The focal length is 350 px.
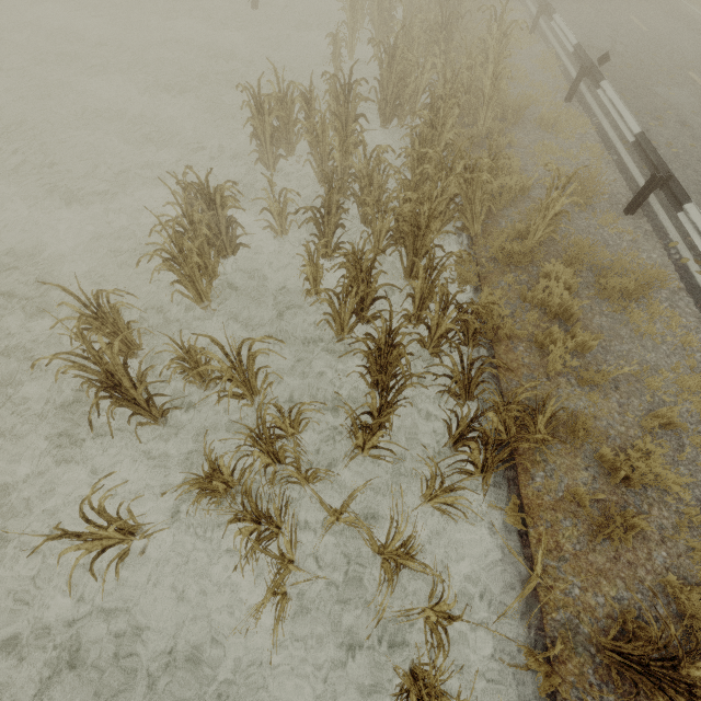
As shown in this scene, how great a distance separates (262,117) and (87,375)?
229 inches

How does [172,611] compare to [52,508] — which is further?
[52,508]

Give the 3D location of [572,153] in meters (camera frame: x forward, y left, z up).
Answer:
(8.41, -5.32, 4.72)

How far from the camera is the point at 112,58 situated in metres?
11.2

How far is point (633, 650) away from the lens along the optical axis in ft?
9.88

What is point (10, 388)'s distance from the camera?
5.30m

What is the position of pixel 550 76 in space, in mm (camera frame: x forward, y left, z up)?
(10898, -6216, 8531)

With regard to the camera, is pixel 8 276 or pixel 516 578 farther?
pixel 8 276

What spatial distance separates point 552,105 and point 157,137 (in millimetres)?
10687

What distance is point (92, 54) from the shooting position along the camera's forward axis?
1129 cm

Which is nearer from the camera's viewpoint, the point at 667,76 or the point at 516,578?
the point at 516,578

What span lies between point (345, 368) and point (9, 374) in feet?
17.1

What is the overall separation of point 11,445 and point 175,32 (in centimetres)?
1484

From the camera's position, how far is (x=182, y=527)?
4434 mm

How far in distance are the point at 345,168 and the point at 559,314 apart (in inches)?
191

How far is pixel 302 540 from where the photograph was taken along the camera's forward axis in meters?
4.41

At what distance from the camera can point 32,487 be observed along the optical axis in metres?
4.61

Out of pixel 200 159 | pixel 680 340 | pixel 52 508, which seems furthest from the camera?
pixel 200 159

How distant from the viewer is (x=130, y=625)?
3916 millimetres

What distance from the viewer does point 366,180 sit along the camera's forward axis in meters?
6.05

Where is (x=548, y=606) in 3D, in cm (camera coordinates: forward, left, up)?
(387, -218, -282)

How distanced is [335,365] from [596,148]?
8581mm

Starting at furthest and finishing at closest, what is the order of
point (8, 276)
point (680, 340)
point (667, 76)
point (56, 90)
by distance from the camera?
point (667, 76)
point (56, 90)
point (8, 276)
point (680, 340)
